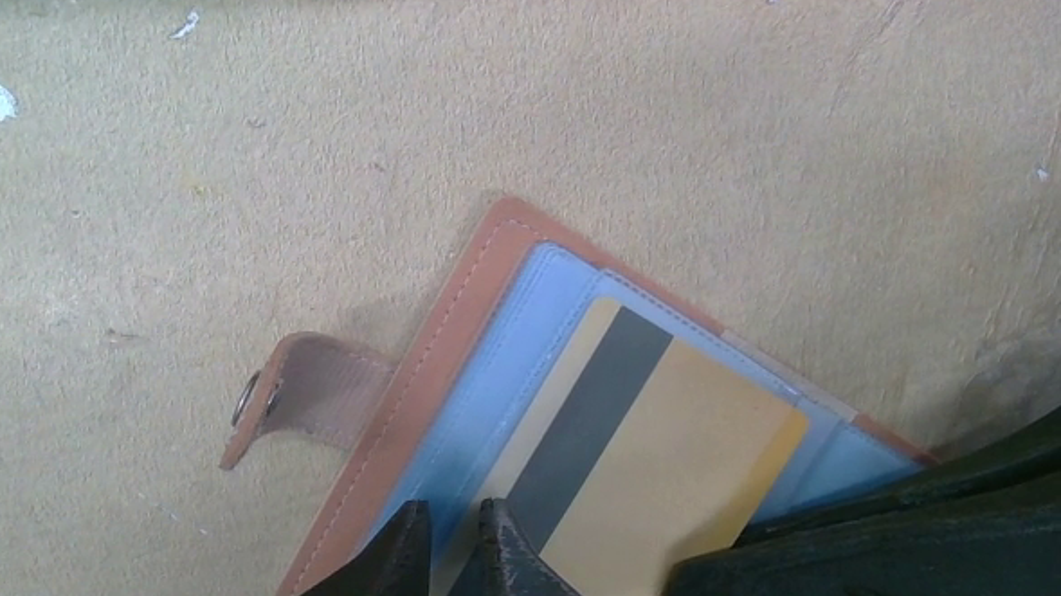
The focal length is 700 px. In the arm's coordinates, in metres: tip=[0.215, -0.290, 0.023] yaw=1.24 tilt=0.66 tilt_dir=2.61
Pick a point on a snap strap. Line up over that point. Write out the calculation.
Snap strap: at (296, 400)
Spot straight below the gripper: (454, 513)
Gap right in the image: about -0.032 m
Gap up in the image: about 0.024 m
Image right, in the arm's axes = (cos(yaw), sin(yaw)) = (cos(1.24), sin(1.24)) = (0.325, 0.946)
Image up, in the arm's axes = (-sin(yaw), cos(yaw)) = (-0.946, 0.325)
Move = gap right * image right + gap up * image up = -0.032 * (0.325, 0.946) + 0.024 * (-0.946, 0.325) = (-0.033, -0.022) m
Goal = tip + move = (0.215, -0.290) + (-0.033, -0.022) = (0.182, -0.312) m
Distance to move = sqrt((-0.033)^2 + (-0.022)^2) = 0.040 m
Lined up already (within 0.02 m)? 0.040 >= 0.02, so no
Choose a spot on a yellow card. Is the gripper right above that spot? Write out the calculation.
Yellow card: at (681, 481)
Spot straight below the gripper: (454, 513)
Gap right in the image: about 0.050 m
Gap up in the image: about 0.006 m
Image right, in the arm's axes = (cos(yaw), sin(yaw)) = (cos(1.24), sin(1.24)) = (0.325, 0.946)
Image up, in the arm's axes = (-sin(yaw), cos(yaw)) = (-0.946, 0.325)
Move = gap right * image right + gap up * image up = 0.050 * (0.325, 0.946) + 0.006 * (-0.946, 0.325) = (0.011, 0.049) m
Goal = tip + move = (0.215, -0.290) + (0.011, 0.049) = (0.226, -0.241) m
Distance to move = sqrt(0.011^2 + 0.049^2) = 0.050 m
Lined up (within 0.02 m)? 0.050 >= 0.02, so no
